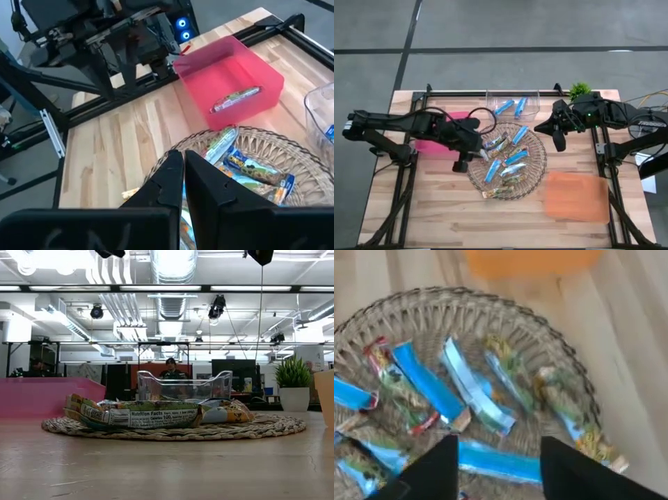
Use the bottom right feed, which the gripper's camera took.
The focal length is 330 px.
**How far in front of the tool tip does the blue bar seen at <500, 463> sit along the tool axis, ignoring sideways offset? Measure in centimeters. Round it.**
Around 19 centimeters.

